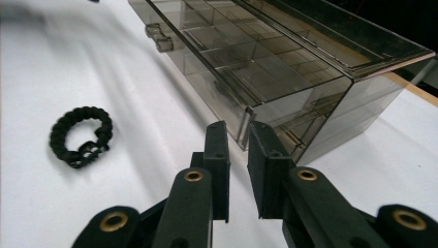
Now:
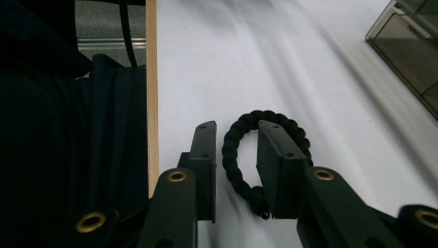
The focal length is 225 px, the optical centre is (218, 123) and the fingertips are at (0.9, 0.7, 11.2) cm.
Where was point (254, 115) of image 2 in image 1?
[76, 112]
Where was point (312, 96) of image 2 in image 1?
[132, 93]
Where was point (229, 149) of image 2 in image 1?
[55, 135]
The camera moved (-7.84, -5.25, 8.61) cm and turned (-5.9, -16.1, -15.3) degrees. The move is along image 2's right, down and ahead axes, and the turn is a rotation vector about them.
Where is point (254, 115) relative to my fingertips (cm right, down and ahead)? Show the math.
In image 1: (76, 112)
Lens distortion: small
With the camera's turn undone = (76, 112) rotated by (5.9, 16.1, 15.3) degrees = (160, 66)
Shift in x = 160 - 254 = -94 px
Pixels from centre = 160 - 218 = -58 px
Depth = (focal length * move right - pixels from centre * move ahead) / shift = (225 * (-7.84) - (-58) * 8.61) / (-94) = (-1764 - (-499.38)) / (-94) = -1264.62 / (-94) = 13.5 cm
Right of the camera = (x - centre x) * depth / focal length = (254 - 218) * 13.5 / 225 = 2.2 cm
Down from the camera = (y - centre y) * depth / focal length = (115 - 123) * 13.5 / 225 = -0.5 cm
From the fingertips = (right, down, depth) - fingertips = (2.2, -0.5, 13.5) - (0.9, 0.7, 11.2) = (1.3, -1.2, 2.3) cm
Would the fingertips close on that exact spot? no
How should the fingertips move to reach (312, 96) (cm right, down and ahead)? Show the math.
In image 1: (132, 93)
Lens distortion: small
With the camera's turn undone = (132, 93) rotated by (5.9, 16.1, 15.3) degrees = (211, 59)
Shift in x = 211 - 312 = -101 px
Pixels from centre = 211 - 218 = -7 px
Depth = (focal length * move right - pixels from centre * move ahead) / shift = (225 * (-7.84) - (-7) * 8.61) / (-101) = (-1764 - (-60.27)) / (-101) = -1703.73 / (-101) = 16.9 cm
Right of the camera = (x - centre x) * depth / focal length = (312 - 218) * 16.9 / 225 = 7.1 cm
Down from the camera = (y - centre y) * depth / focal length = (96 - 123) * 16.9 / 225 = -2.0 cm
From the fingertips = (right, down, depth) - fingertips = (7.1, -2.0, 16.9) - (0.9, 0.7, 11.2) = (6.2, -2.7, 5.7) cm
Would the fingertips close on that exact spot? no
